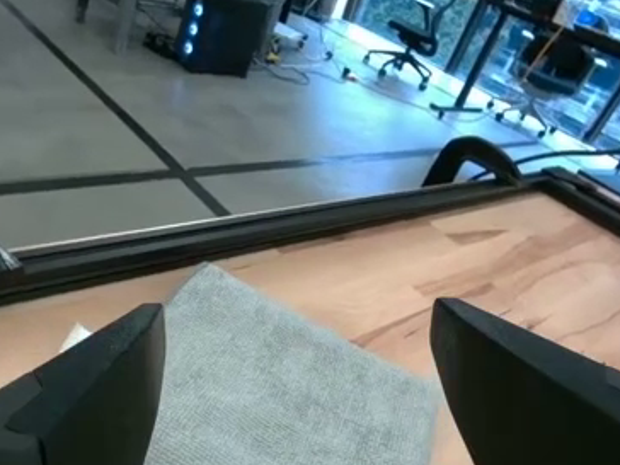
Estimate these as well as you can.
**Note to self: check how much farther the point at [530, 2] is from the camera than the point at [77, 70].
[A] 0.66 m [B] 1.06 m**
[B]

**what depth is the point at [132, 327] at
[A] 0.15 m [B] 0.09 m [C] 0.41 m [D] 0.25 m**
[B]

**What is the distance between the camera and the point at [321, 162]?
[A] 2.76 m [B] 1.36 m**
[A]

